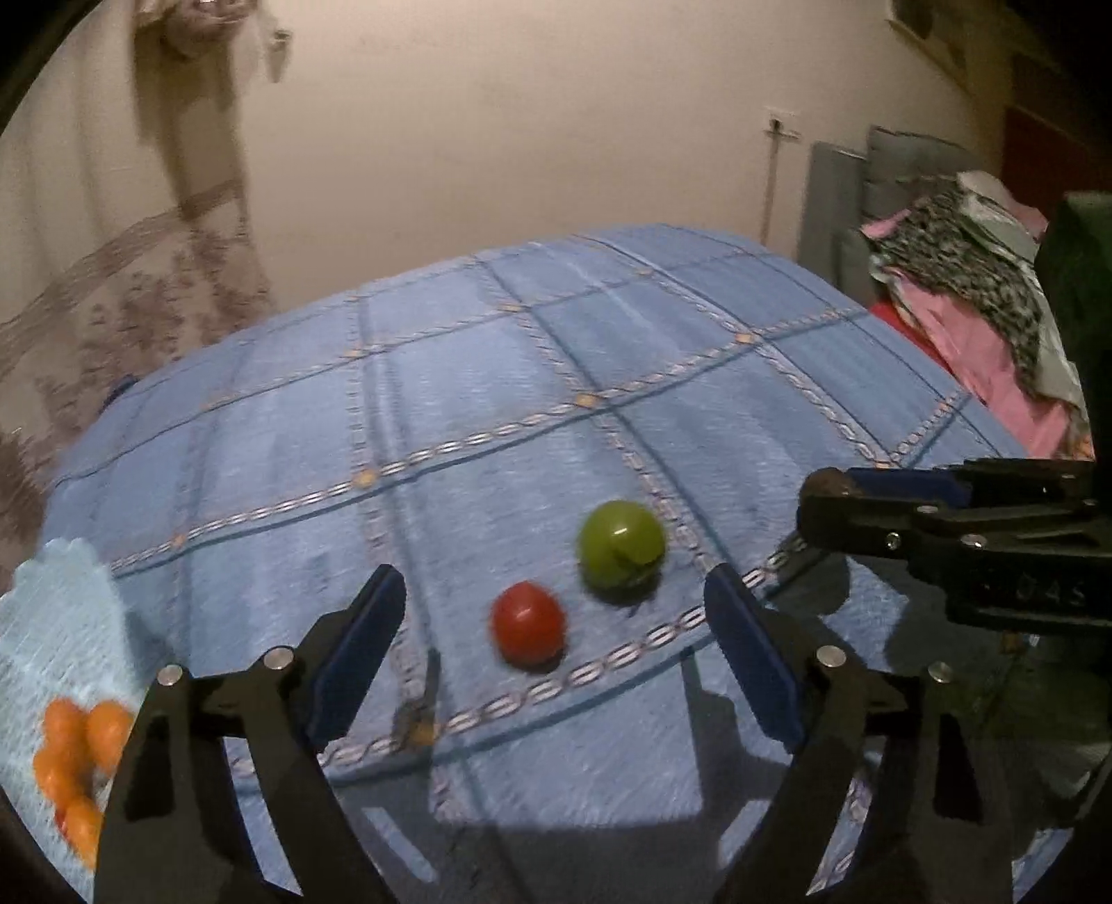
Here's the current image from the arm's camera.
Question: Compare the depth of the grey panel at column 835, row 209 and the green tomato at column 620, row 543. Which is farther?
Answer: The grey panel lies farther out.

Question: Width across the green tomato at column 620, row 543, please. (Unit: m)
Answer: My estimate is 0.033 m.

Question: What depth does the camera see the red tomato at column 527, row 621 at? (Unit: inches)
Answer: About 5.2 in from the camera.

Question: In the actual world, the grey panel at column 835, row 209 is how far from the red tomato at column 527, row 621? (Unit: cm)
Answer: approx 160.2 cm

